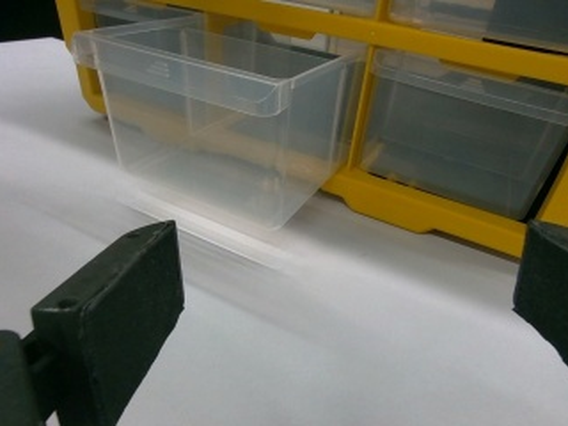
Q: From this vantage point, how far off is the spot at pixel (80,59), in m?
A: about 0.197 m
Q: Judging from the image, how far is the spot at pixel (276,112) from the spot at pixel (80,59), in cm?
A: about 10.9 cm
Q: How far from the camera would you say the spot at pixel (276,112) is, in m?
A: about 0.158 m
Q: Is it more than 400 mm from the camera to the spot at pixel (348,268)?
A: nope
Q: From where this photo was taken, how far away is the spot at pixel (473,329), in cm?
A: about 18.3 cm
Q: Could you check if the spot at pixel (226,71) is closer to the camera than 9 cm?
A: nope
